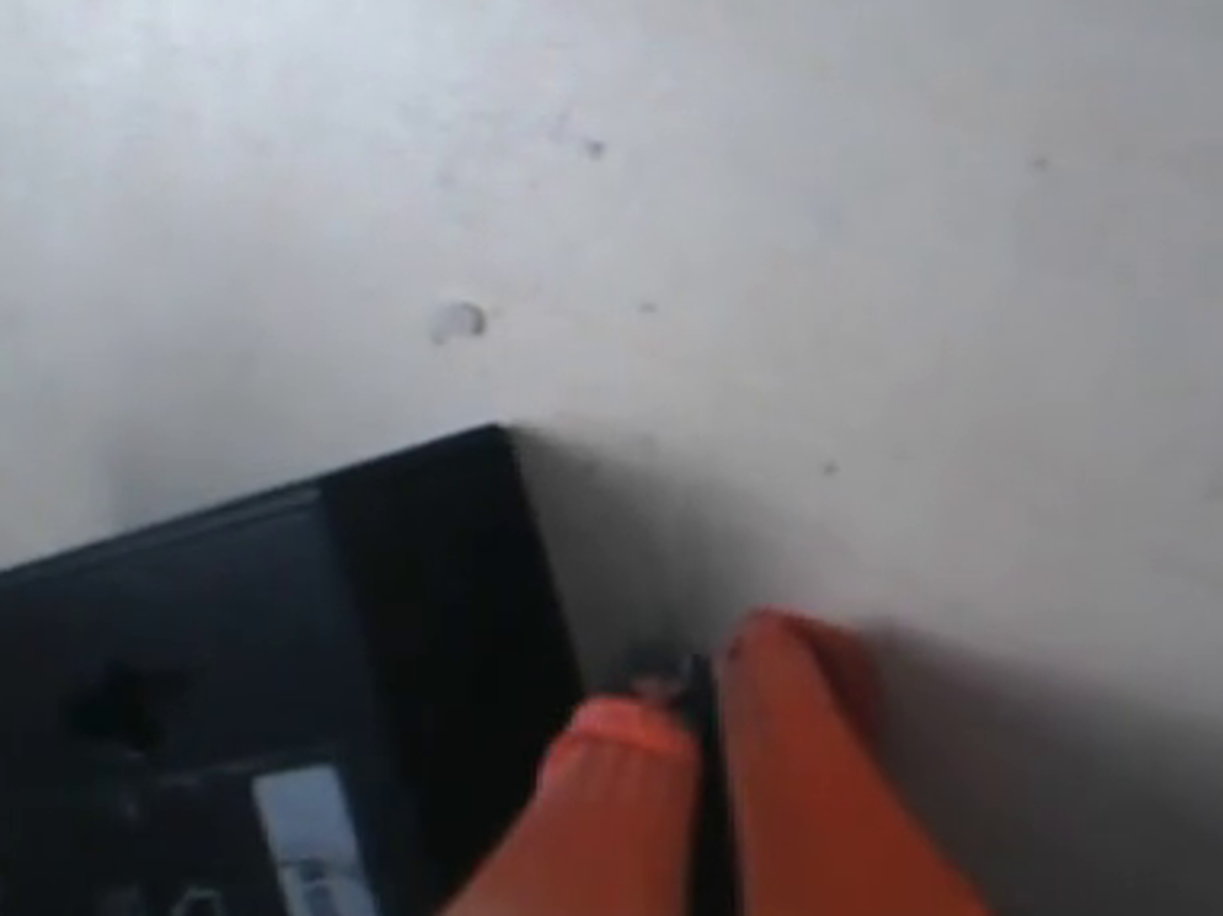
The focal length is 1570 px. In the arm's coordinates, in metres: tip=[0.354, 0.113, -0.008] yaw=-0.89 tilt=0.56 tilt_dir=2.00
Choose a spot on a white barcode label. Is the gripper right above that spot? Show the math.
White barcode label: at (314, 844)
Going straight down, the gripper lands at: (765, 716)
Error right in the picture: about -0.023 m
Error up in the picture: about -0.005 m
Picture right, in the arm's axes = (cos(yaw), sin(yaw)) = (cos(-0.89), sin(-0.89)) = (0.629, -0.777)
Picture up, in the arm's axes = (-sin(yaw), cos(yaw)) = (0.777, 0.629)
Move = error right * picture right + error up * picture up = -0.023 * (0.629, -0.777) + (-0.005) * (0.777, 0.629) = (-0.018, 0.015) m
Goal = tip + move = (0.354, 0.113) + (-0.018, 0.015) = (0.336, 0.128) m
Length of the move = sqrt((-0.018)^2 + 0.015^2) = 0.023 m
Lined up (within 0.02 m)? 0.023 >= 0.02, so no
